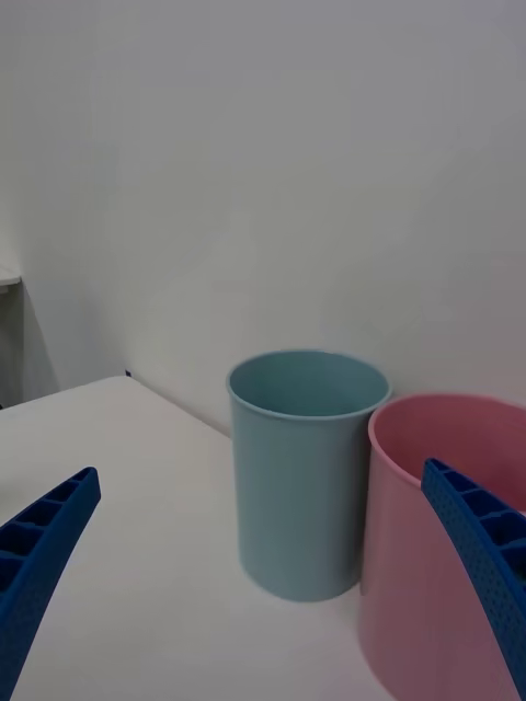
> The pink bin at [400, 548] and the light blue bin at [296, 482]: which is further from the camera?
light blue bin
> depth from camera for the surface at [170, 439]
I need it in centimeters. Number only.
72.7
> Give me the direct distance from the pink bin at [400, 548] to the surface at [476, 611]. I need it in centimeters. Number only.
6.0
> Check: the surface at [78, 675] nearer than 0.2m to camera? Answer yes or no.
no
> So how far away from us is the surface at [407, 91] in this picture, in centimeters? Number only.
37.7
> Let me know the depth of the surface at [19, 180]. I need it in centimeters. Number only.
121.2
